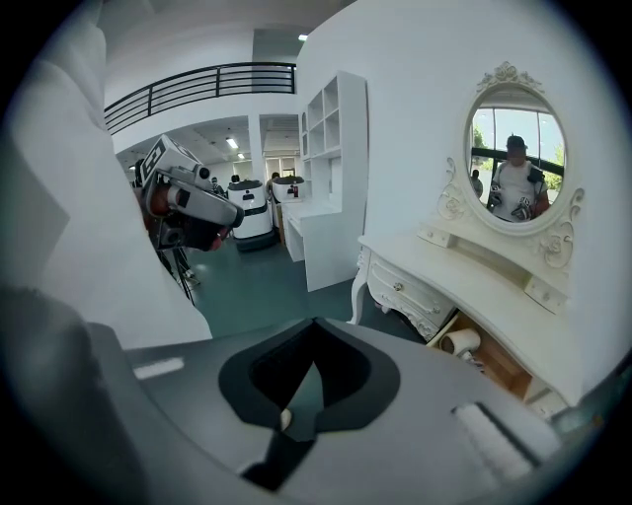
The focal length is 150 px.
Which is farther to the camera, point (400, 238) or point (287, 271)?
point (287, 271)

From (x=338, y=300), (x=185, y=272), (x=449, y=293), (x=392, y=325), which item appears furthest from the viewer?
(x=185, y=272)

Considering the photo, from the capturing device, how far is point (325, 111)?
3.391 feet

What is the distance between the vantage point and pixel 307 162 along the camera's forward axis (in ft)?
5.57

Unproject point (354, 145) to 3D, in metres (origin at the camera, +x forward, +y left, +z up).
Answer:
(1.005, -0.290, 0.807)

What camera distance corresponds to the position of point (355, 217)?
4.193 ft

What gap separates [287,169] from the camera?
13.546ft

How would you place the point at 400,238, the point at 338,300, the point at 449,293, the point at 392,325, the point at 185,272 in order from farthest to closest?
the point at 185,272 > the point at 338,300 > the point at 392,325 > the point at 400,238 > the point at 449,293

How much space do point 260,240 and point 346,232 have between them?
1472 millimetres

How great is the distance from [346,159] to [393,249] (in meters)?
0.82

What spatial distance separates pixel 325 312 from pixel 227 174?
462.0 centimetres

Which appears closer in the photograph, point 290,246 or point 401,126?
point 401,126

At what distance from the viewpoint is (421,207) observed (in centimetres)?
76.3

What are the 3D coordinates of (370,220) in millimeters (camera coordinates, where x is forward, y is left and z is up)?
(1254, -475, 252)

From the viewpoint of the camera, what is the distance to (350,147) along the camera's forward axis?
100.1 cm

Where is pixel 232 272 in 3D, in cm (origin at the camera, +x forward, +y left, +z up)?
(176.0, 108.4, -30.6)

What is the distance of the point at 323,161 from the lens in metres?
1.58

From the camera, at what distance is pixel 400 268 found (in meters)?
0.49

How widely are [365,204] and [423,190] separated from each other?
573mm

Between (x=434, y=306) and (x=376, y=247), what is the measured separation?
0.32m

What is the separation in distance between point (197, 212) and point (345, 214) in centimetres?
117.7

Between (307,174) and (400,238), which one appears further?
(307,174)

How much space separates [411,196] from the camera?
81.5cm
